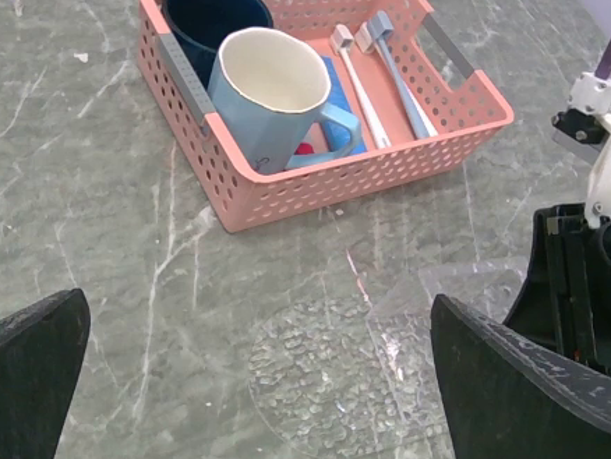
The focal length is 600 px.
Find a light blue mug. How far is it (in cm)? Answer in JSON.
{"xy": [268, 81], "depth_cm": 45.2}
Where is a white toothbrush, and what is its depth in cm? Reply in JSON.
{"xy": [342, 36], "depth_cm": 62.5}
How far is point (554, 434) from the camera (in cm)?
8.2
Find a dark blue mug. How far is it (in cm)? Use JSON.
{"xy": [211, 7], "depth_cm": 50.6}
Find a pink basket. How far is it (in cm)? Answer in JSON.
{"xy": [314, 0], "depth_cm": 59.1}
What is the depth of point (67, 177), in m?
0.45
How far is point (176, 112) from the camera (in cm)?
48.6
